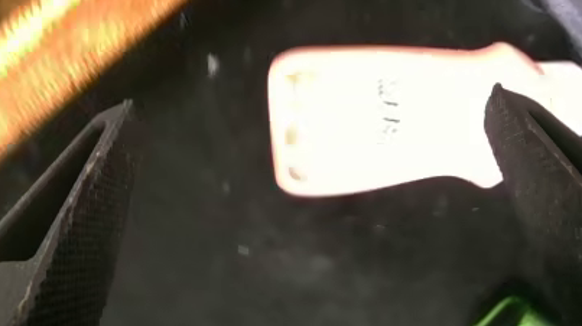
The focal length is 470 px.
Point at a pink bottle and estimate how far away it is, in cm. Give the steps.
Position in the image: (384, 120)
Endpoints: (436, 49), (438, 176)
Size in the image = sqrt((438 - 436)**2 + (176 - 49)**2) = 127 px
True size ~ 4.5 cm
Depth = focal length * true size / size in the image = 470 * 4.5 / 127 = 16.7 cm
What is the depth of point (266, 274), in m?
0.199
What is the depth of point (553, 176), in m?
0.091
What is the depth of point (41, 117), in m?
0.202
